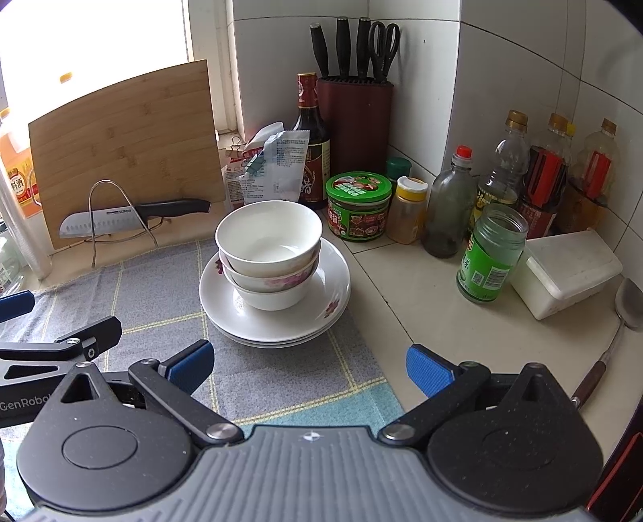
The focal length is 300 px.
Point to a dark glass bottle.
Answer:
(448, 204)

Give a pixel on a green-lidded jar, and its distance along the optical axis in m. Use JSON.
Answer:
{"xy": [357, 204], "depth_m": 0.418}

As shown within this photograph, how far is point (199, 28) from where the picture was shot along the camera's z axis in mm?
402

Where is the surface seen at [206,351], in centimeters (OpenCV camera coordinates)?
(-4.6, 3.3, 12.2)

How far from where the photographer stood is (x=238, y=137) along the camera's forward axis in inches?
21.73

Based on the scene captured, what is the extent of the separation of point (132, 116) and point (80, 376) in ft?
1.55

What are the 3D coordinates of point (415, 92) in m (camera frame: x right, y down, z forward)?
(0.164, -0.287, 0.387)

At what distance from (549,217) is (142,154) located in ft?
2.26

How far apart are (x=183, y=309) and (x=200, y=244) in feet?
0.45

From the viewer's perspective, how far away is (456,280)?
15.92 inches

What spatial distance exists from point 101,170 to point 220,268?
0.28 meters

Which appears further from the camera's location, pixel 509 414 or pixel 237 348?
pixel 237 348

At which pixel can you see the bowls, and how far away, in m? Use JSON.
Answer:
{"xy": [269, 253], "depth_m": 0.338}

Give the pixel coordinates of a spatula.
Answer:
(592, 382)

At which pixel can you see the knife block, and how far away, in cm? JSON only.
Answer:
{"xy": [353, 116], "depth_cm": 44.3}

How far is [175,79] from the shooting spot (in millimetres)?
368

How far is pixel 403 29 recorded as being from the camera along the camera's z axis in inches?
13.48

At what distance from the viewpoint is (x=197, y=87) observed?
15.20 inches

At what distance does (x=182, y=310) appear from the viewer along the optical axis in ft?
1.23

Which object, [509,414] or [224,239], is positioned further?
[224,239]

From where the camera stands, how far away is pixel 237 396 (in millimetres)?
292

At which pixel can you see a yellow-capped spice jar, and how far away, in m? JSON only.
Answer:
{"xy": [410, 209], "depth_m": 0.425}
